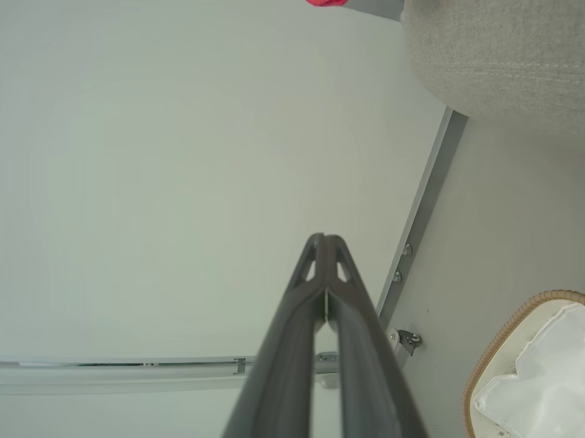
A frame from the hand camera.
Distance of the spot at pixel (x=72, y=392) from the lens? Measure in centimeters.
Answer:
about 80.4 cm
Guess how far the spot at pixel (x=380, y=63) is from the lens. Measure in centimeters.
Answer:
about 59.0 cm
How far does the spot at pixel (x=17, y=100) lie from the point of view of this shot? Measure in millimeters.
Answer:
about 578 mm
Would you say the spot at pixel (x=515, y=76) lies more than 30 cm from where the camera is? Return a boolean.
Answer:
false
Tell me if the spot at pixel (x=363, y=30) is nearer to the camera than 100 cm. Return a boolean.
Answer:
true
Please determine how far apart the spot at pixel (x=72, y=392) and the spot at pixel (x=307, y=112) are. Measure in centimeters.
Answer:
about 93.5 cm
